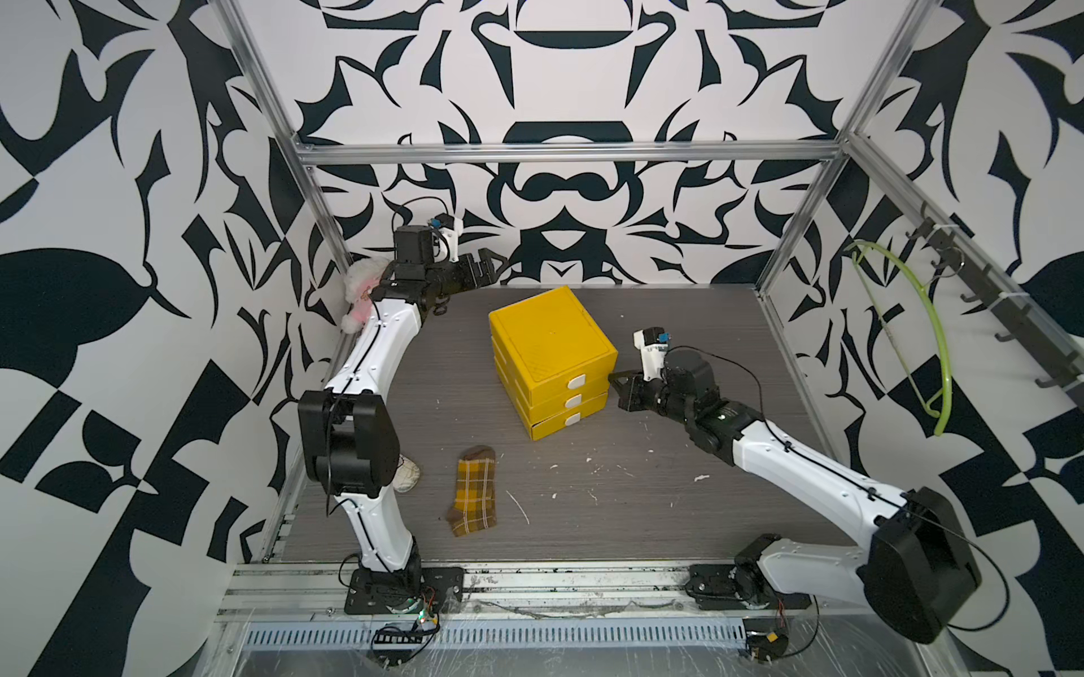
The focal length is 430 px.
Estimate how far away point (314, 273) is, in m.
1.050
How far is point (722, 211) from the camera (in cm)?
109.0
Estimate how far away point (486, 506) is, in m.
0.832
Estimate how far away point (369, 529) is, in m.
0.574
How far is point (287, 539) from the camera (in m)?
0.820
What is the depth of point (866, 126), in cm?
88.6
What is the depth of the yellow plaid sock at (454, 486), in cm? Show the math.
Physical size ≈ 13.1 cm
Edge pixels: (449, 519), (458, 452)
Apparent size = √((458 - 449)² + (519 - 452)²) = 68 px
Distance from the camera = focal length · physical size / apparent size = 430 · 13.1 / 68 = 82.8 cm
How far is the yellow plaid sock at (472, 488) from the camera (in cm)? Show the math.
Physical size ≈ 17.5 cm
Edge pixels: (472, 444), (472, 532)
Apparent size = 532 - 444 = 88 px
Distance from the camera = focal length · physical size / apparent size = 430 · 17.5 / 88 = 85.5 cm
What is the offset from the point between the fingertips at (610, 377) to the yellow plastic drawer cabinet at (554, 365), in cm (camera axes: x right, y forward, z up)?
-10.8, -2.8, 2.6
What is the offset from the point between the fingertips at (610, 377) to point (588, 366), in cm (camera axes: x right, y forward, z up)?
-4.5, -3.0, 2.3
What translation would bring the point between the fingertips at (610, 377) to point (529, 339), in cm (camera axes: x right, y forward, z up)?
-15.6, 0.8, 7.4
